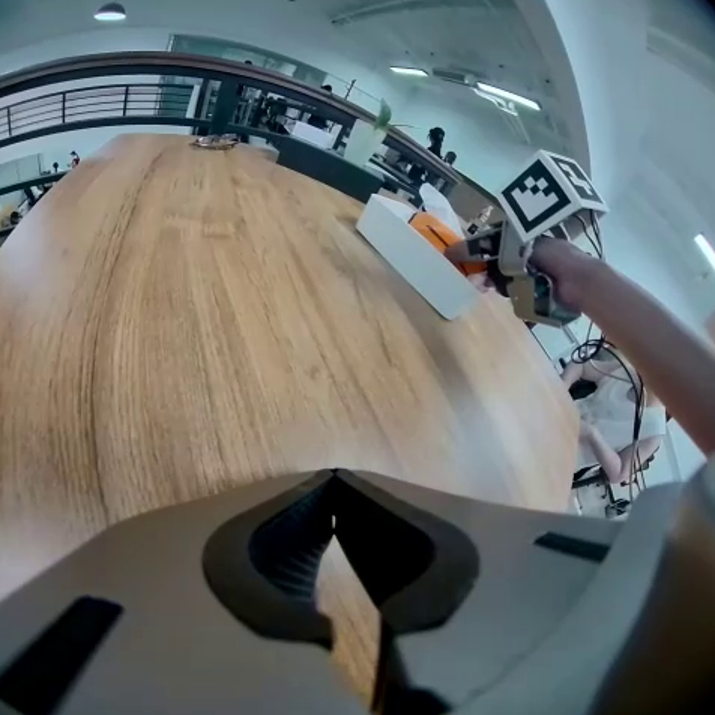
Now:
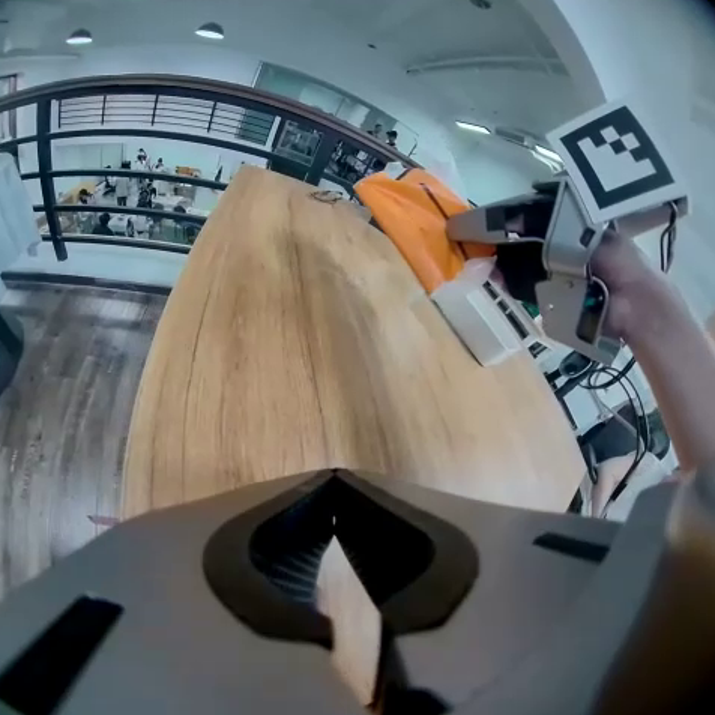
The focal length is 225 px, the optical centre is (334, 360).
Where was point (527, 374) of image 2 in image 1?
[503, 321]
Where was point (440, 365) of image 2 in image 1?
[379, 336]
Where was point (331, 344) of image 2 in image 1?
[146, 351]
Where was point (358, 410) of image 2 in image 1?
[189, 479]
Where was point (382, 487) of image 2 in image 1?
on the gripper
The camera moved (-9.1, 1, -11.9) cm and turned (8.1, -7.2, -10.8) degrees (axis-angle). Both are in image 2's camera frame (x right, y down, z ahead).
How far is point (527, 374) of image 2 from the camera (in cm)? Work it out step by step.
Match in image 1: (503, 321)
Lens distortion: too large to triangulate
Depth by eye ≈ 52.8 cm
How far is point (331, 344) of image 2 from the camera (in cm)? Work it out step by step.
Match in image 1: (146, 351)
Lens distortion: too large to triangulate
Depth by eye ≈ 24.4 cm
